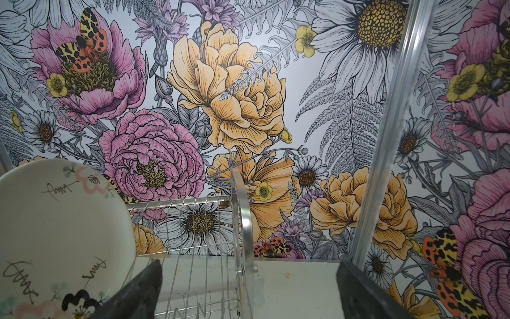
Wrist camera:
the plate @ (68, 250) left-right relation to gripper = left
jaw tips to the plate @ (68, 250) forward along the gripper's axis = 92 millimeters
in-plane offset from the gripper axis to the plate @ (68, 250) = left by 218 millimeters, then down by 91 millimeters
